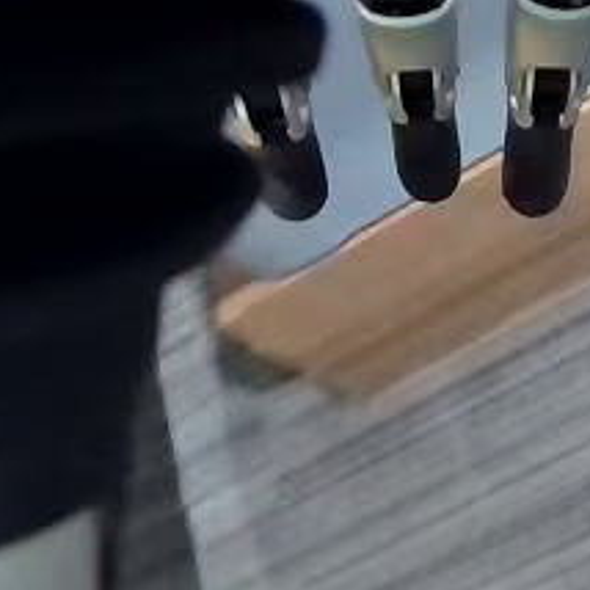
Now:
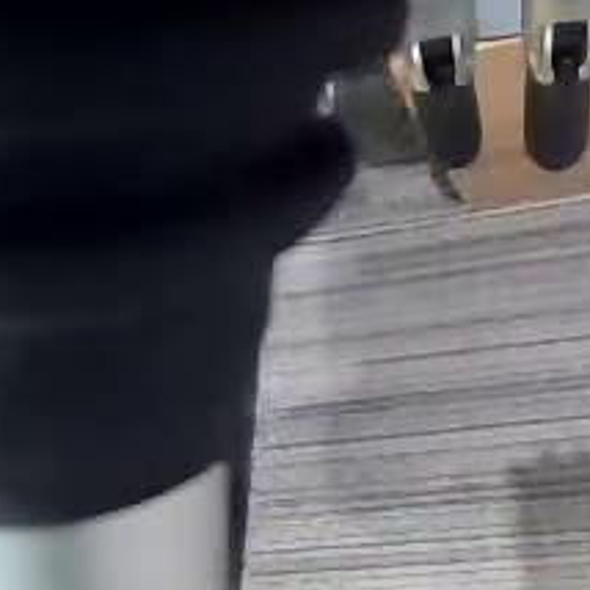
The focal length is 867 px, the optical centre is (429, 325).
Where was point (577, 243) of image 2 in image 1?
[465, 398]
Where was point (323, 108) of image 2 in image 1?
on the gripper
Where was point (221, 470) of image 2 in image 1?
on the gripper
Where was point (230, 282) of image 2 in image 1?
on the gripper
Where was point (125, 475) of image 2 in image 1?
on the gripper
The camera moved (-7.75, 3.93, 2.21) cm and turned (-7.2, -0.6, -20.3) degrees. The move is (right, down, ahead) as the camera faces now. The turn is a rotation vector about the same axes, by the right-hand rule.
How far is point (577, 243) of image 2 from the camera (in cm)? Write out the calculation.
Same point in image 1: (465, 398)
Lens distortion: small
With the camera's turn undone = (465, 398) rotated by (7.2, 0.6, 20.3) degrees = (465, 301)
Shift in x = 465 - 577 = -112 px
Pixels from centre = 465 - 429 = 36 px
Depth = (focal length * move right - pixels from centre * move ahead) / shift = (867 * (-7.75) - 36 * 2.21) / (-112) = (-6719.25 - 79.56) / (-112) = -6798.81 / (-112) = 60.7 cm
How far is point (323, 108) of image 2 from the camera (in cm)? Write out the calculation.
Same point in image 1: it moves with the camera, so can't triangulate
Depth by eye: about 6.7 cm
